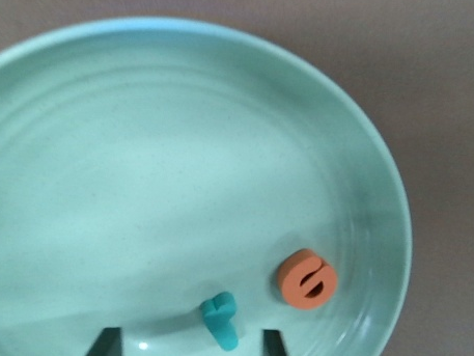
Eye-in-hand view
[request] does the green plate located at column 10, row 213 fall within 8 inches of gripper tips
a: Yes
b: No
[reply] a
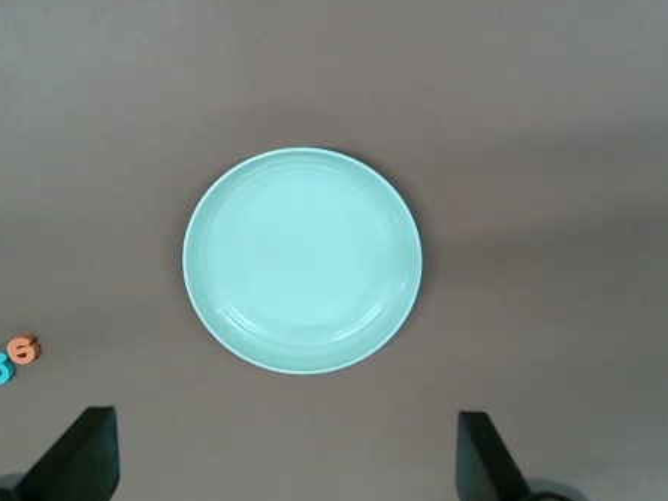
[request] does the green plate located at column 302, row 259 fall within 30 inches of gripper tips
a: Yes
b: No
[reply] a
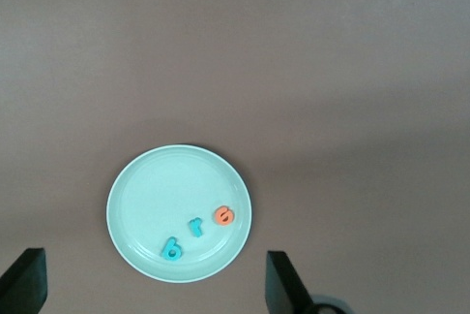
[request] does the green plate located at column 153, row 217 fall within 8 inches of gripper tips
a: Yes
b: No
[reply] b
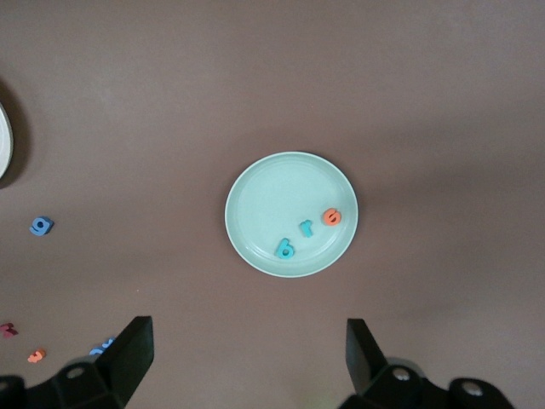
[request] does the green plate located at column 265, row 204 fall within 7 inches of gripper tips
a: Yes
b: No
[reply] b
